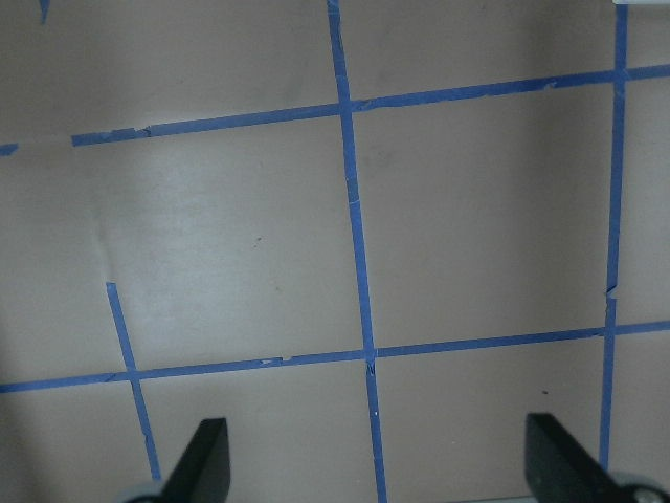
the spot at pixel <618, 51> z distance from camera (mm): 413
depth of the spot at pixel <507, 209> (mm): 451
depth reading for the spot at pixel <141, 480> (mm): 540
